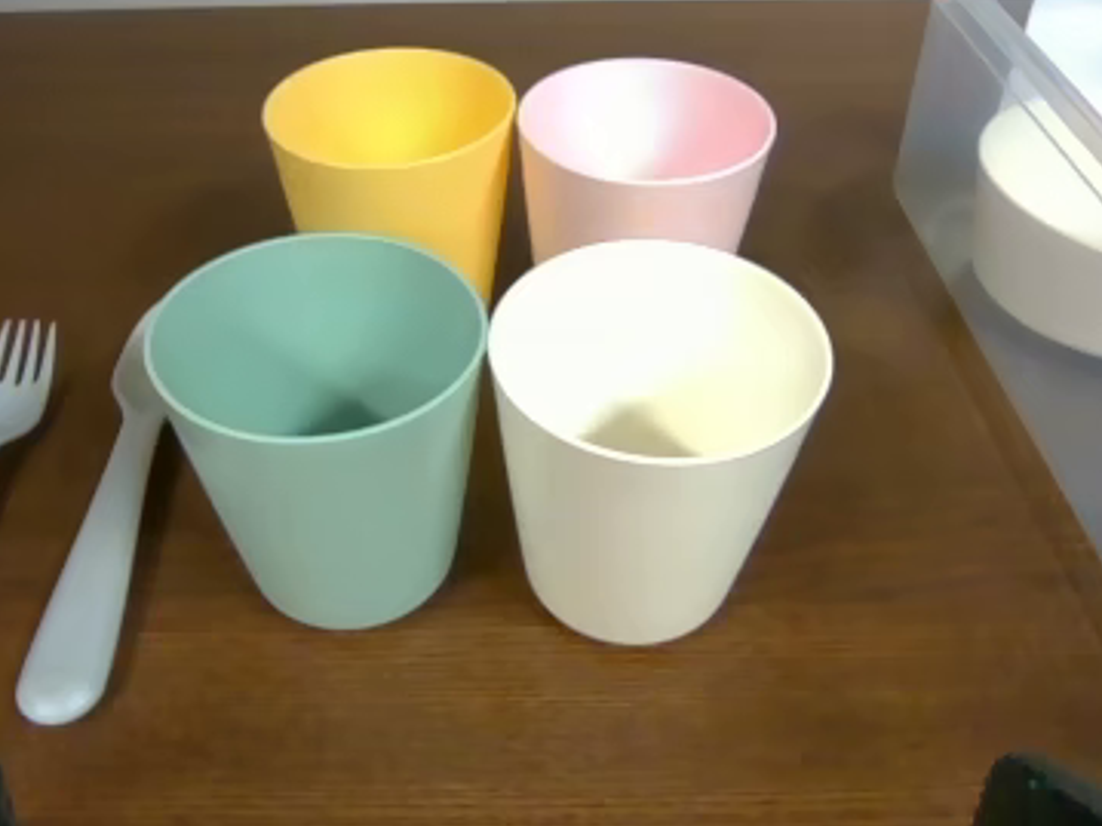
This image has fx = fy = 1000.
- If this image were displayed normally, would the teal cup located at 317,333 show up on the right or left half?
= left
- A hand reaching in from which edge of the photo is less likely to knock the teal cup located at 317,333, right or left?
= right
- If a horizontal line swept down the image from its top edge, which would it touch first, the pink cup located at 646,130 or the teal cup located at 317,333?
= the pink cup
